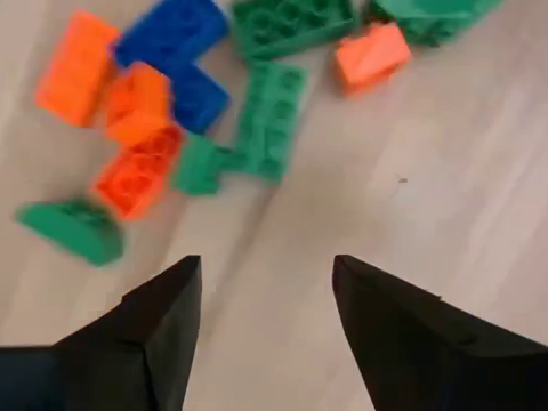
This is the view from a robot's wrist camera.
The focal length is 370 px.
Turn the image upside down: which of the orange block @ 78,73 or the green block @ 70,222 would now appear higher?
The green block
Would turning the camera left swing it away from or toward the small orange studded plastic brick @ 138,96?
Toward
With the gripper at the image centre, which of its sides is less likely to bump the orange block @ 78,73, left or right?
Right
